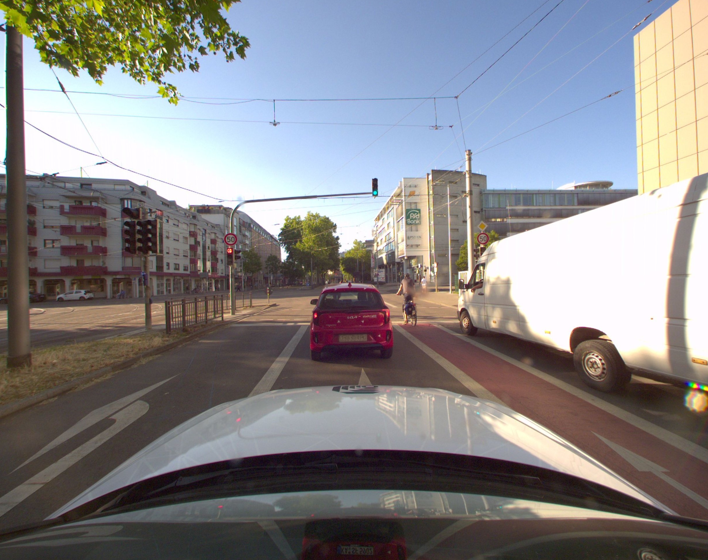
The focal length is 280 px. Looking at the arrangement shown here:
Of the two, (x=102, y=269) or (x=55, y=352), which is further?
(x=102, y=269)

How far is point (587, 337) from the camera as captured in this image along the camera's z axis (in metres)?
4.50

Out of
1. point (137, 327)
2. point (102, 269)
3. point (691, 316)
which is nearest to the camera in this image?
point (691, 316)

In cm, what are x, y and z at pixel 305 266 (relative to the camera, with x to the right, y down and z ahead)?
(-1078, -311, 6297)

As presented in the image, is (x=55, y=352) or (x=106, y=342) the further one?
(x=106, y=342)

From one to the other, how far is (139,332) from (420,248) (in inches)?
2471

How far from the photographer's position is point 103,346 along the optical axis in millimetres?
6354

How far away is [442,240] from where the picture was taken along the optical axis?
203ft

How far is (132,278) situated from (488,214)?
226ft

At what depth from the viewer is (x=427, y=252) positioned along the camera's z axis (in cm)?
6691

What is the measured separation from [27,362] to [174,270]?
5540 centimetres

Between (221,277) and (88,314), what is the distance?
190 ft

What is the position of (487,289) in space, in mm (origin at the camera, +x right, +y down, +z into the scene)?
(3205, 231, 6783)

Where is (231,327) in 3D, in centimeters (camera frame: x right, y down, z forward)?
(-418, 158, 959)

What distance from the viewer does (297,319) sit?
11.2 m

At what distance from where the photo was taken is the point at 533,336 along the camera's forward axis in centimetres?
521

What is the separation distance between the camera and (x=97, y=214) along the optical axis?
3907cm

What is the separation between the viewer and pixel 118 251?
134 feet

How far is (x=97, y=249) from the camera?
39.0 meters

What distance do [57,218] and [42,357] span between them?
1993 inches

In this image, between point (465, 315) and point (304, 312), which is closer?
point (465, 315)

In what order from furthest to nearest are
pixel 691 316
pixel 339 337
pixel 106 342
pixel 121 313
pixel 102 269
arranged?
pixel 102 269 > pixel 121 313 > pixel 106 342 > pixel 339 337 > pixel 691 316

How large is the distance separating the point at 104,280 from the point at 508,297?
56.9 metres
